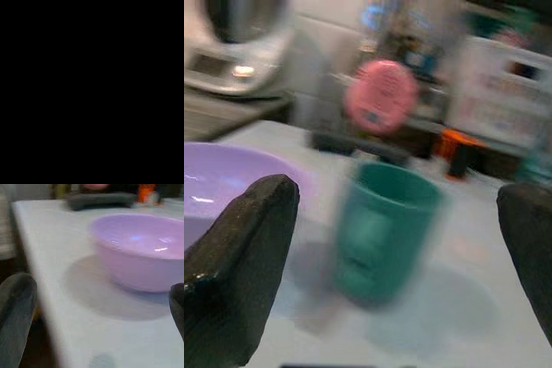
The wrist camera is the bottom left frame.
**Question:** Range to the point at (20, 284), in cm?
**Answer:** 8.4 centimetres

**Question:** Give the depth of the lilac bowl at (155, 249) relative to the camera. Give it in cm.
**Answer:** 28.8 centimetres

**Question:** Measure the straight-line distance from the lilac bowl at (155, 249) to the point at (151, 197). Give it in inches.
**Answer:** 15.2 inches

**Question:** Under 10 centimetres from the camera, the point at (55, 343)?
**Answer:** nope

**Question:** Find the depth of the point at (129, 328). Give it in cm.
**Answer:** 20.3 centimetres

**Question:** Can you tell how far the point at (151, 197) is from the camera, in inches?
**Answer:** 24.0 inches

